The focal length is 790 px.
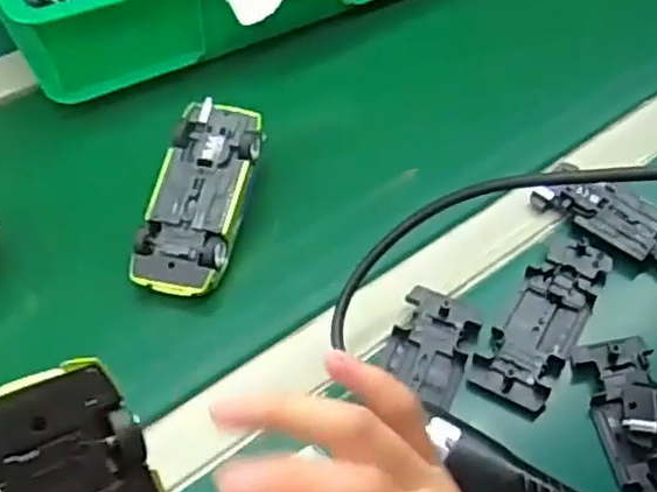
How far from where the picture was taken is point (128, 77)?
62.4 cm

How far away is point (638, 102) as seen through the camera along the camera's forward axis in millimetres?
597

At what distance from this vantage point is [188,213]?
0.51 meters

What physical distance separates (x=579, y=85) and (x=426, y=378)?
1.017 ft

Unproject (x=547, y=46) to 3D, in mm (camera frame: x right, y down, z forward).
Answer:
(191, -173, 680)

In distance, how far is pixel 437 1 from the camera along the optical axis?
2.381ft

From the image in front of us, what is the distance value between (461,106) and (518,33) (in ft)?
0.37

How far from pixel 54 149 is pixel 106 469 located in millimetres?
396

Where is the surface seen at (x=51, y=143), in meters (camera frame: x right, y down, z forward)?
(-0.196, -0.072, 0.608)

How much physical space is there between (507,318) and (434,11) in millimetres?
355

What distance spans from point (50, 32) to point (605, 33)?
1.492 ft

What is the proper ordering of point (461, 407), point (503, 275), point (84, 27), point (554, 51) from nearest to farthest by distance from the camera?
1. point (461, 407)
2. point (503, 275)
3. point (84, 27)
4. point (554, 51)

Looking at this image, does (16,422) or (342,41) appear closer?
(16,422)

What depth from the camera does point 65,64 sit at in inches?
23.20

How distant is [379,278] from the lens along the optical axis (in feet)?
1.65

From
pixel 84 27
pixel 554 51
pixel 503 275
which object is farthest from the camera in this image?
pixel 554 51

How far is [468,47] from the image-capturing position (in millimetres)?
681

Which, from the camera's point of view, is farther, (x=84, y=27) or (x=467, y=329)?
(x=84, y=27)

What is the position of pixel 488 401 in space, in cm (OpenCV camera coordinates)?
(9.2, 9.0, 44.3)

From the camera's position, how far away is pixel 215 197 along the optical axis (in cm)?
51.2

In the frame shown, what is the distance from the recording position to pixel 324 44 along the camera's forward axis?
0.68 m

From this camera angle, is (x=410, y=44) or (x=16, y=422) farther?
(x=410, y=44)

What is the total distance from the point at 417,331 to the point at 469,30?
0.35 meters
